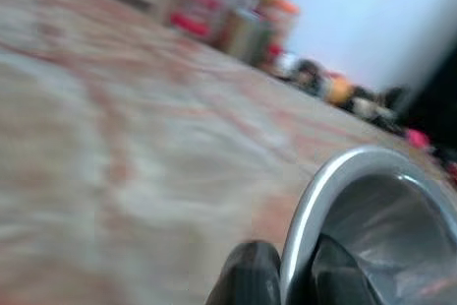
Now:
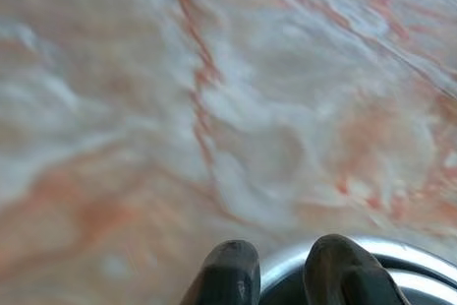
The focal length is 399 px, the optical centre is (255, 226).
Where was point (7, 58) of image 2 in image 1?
out of view
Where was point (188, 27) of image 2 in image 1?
[104, 129]
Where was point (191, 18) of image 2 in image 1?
[108, 122]
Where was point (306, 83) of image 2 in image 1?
[213, 183]
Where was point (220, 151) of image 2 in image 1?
[124, 245]
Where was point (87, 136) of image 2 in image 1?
out of view
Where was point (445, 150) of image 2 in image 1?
hidden
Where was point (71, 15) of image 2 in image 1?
out of view
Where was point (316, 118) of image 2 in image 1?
[221, 215]
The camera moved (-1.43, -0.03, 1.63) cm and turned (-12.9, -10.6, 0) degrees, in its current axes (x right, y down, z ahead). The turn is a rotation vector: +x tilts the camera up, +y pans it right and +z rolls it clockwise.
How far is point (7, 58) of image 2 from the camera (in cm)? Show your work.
Same point in image 1: out of view, so can't triangulate
Depth by eye ≈ 24.2 cm
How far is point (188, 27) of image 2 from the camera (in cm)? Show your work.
Same point in image 1: (104, 129)
Lens distortion: small
Corrected for the turn = (104, 129) rotated by (12.9, 10.6, 0) degrees = (175, 35)
Parallax in x = 175 - 188 = -13 px
Pixels from centre = 175 - 255 = -80 px
Depth = (focal length * move right - pixels from centre * move ahead) / parallax = (399 * (-1.43) - (-80) * 1.63) / (-13) = (-570.57 - (-130.4)) / (-13) = -440.17 / (-13) = 33.9 cm
